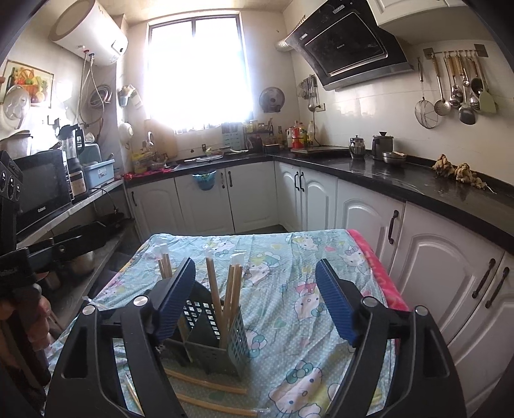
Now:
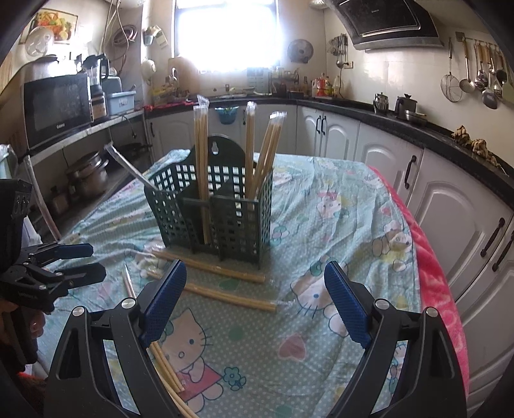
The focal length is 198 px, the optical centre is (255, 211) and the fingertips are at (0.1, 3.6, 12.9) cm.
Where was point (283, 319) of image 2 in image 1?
out of view
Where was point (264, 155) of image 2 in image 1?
[229, 291]
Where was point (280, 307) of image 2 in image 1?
[261, 413]
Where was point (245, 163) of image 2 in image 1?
[213, 302]
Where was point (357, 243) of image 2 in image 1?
[332, 346]
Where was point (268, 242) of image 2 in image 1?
[248, 354]
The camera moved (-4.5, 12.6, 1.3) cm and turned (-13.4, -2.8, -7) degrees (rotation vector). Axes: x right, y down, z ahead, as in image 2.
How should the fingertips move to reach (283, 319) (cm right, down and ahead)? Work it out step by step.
Same point in image 1: out of view, so can't triangulate
Depth ≈ 20.4 cm
Right of the camera ≈ 3.2 cm
Down from the camera ≈ 12.6 cm
Offset = (right, down, depth) − fingertips = (3.2, 12.6, 20.4) − (0.1, 3.6, 12.9) = (3.1, 9.0, 7.5) cm
Would closing now pinch that exact spot? no
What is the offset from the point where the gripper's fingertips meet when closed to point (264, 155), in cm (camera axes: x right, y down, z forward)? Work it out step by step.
Same point in image 1: (229, 291)
Lens distortion: too large to triangulate
Depth ≈ 25.6 cm
Right of the camera ≈ 1.2 cm
Down from the camera ≈ -7.4 cm
Offset = (right, down, depth) − fingertips = (1.2, -7.4, 25.6) − (0.1, 3.6, 12.9) = (1.1, -11.0, 12.7) cm
Would closing now pinch that exact spot? no
